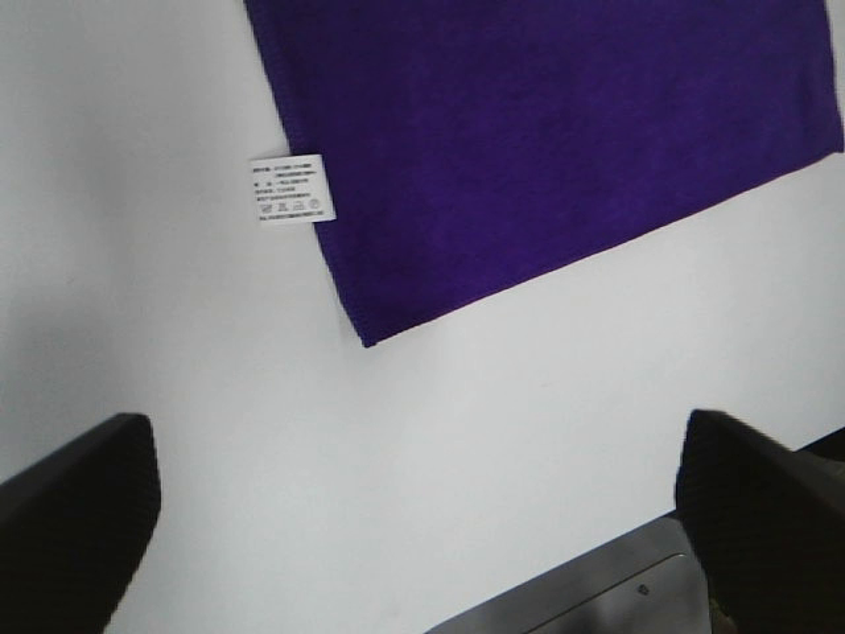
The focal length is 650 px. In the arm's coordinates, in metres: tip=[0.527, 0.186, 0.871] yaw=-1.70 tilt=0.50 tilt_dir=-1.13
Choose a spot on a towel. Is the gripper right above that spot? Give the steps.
Towel: pixel (499, 139)
Going straight down, the gripper lands at: (259, 335)
Error right in the image ≈ 0.106 m
Error up in the image ≈ 0.080 m
Image right, in the arm's axes = (cos(yaw), sin(yaw)) = (cos(-1.70), sin(-1.70)) = (-0.129, -0.992)
Image up, in the arm's axes = (-sin(yaw), cos(yaw)) = (0.992, -0.129)
Move = error right · image right + error up · image up = 0.106 · (-0.129, -0.992) + 0.080 · (0.992, -0.129) = (0.066, -0.115) m
Target = tip + move = (0.527, 0.186) + (0.066, -0.115) = (0.593, 0.071) m
Distance to move = √(0.066² + (-0.115)²) = 0.133 m
Lined up (within 0.02 m)? 0.133 ≥ 0.02, so no
